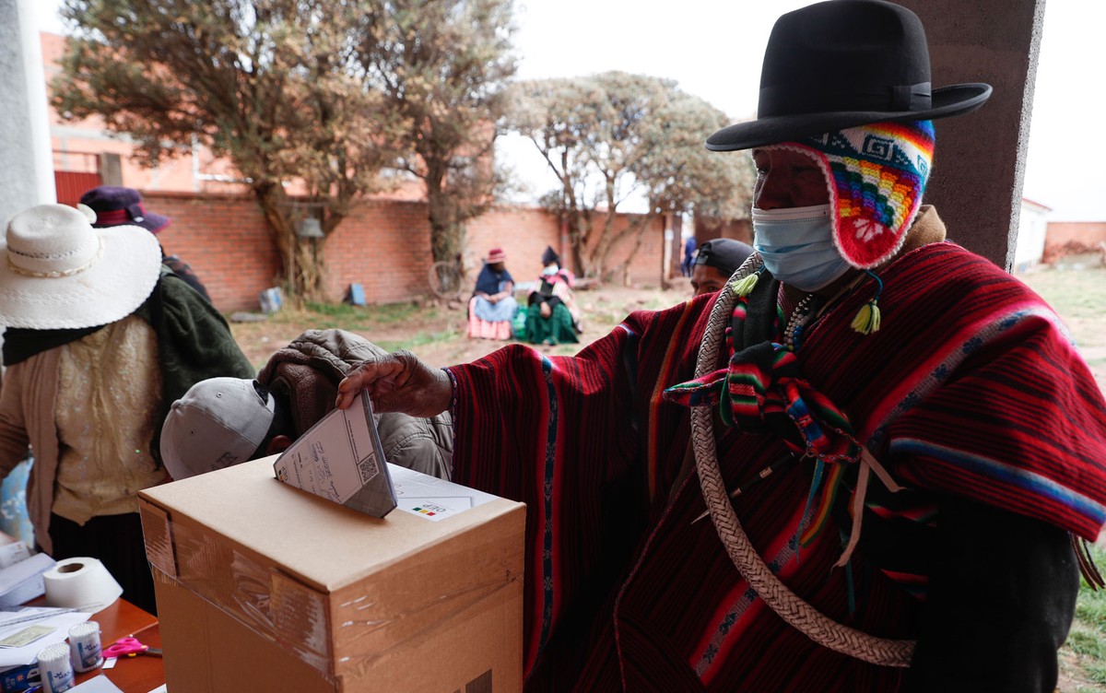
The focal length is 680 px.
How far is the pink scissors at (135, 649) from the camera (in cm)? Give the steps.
Edges: (102, 653), (161, 650)
Physical span parallel to the image plane ≈ 13.9 cm
Span in the image = √((161 − 102)² + (653 − 650)²) = 59 px
Distance from the camera = focal length × physical span / span in the image = 680 × 13.9 / 59 = 160.2 cm
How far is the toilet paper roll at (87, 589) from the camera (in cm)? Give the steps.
Edges: (44, 589), (122, 589)
Physical span parallel to the image plane ≈ 20.3 cm
Span in the image = 122 − 44 = 78 px
Distance from the camera = focal length × physical span / span in the image = 680 × 20.3 / 78 = 177.0 cm
